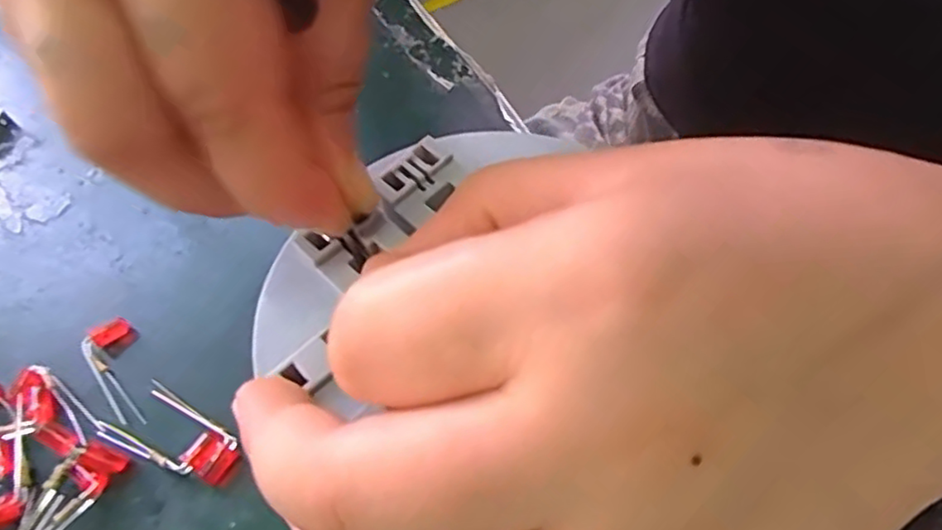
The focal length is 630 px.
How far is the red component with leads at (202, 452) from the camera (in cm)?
14.8
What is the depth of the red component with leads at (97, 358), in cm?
15.9
